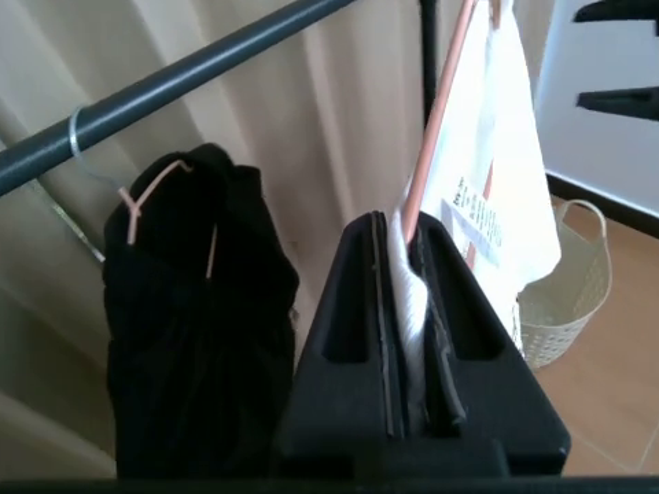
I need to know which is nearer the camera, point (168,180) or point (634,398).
point (168,180)

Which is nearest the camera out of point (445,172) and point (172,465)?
point (445,172)

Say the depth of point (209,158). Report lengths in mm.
500 millimetres

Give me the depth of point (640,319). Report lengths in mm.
1316 millimetres

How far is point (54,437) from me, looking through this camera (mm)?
699 millimetres

